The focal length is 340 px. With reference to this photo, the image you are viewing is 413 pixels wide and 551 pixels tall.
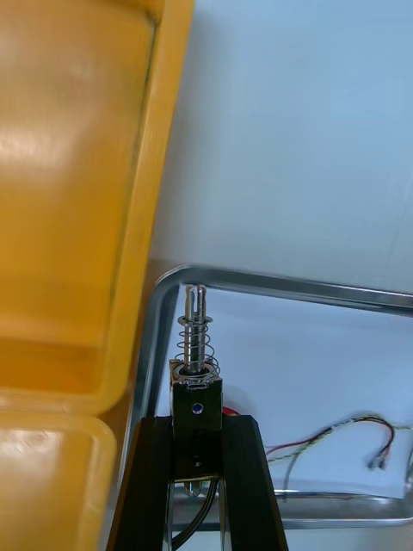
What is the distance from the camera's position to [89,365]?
0.27 metres

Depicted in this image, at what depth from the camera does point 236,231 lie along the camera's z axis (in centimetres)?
29.3

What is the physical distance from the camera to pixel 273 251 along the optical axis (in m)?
0.30

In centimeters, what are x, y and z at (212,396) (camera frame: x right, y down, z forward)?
(0.4, 3.6, 9.5)

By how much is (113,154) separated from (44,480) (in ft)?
0.99

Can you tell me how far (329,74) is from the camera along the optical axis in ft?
0.92

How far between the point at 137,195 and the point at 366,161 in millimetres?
217

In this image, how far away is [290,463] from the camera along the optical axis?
0.36 m

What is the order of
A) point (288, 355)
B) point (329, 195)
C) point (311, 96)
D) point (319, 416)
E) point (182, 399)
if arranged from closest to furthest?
point (182, 399), point (311, 96), point (329, 195), point (288, 355), point (319, 416)

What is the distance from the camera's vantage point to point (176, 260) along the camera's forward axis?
0.952 feet

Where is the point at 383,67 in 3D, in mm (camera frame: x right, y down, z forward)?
(158, -171, 286)

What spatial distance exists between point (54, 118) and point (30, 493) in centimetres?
33.2

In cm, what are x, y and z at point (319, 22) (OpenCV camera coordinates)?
(9.8, -19.7, 26.9)

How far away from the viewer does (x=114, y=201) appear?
0.885 feet

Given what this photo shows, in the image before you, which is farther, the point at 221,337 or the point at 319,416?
the point at 319,416

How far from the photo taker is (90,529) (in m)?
0.26

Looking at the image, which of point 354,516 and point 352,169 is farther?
point 354,516

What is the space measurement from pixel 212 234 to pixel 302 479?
288mm

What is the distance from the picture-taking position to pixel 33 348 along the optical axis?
0.27m

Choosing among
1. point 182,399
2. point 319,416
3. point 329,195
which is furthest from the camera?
point 319,416

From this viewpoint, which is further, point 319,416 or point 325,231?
point 319,416

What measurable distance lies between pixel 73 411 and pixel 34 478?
13.8cm

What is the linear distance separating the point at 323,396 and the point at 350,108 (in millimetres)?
275
